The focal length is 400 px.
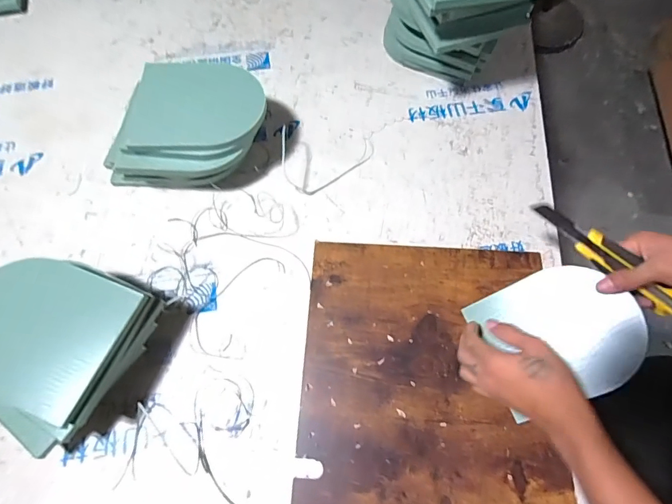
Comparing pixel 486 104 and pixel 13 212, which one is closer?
pixel 13 212

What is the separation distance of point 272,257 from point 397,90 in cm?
36.8

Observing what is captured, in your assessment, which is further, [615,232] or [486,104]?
[615,232]

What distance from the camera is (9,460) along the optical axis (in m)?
0.469

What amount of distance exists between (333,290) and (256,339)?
120 mm

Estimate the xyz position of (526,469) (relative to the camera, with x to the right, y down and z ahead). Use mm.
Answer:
(221, 252, 452)

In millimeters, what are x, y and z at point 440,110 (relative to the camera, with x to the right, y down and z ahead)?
(178, -239, 668)

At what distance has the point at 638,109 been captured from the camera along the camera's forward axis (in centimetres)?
172.7

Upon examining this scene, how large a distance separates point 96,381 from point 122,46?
59.8 centimetres

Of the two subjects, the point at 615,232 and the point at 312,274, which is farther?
the point at 615,232

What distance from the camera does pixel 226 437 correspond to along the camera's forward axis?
18.60 inches

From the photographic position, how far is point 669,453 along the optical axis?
0.474 meters

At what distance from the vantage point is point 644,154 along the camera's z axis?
1.610 m

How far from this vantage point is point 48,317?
0.433 metres

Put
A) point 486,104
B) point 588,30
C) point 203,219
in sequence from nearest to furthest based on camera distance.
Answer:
1. point 203,219
2. point 486,104
3. point 588,30

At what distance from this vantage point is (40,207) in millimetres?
597

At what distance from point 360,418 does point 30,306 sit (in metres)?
0.383

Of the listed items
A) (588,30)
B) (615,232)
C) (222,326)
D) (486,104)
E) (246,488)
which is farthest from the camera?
(588,30)

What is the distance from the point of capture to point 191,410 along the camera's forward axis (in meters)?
0.484

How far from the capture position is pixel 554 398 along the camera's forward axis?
364 mm

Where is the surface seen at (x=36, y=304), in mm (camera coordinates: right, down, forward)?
(-316, 56, 433)

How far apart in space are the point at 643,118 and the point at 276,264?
192.8cm

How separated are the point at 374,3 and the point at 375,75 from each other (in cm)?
19.4
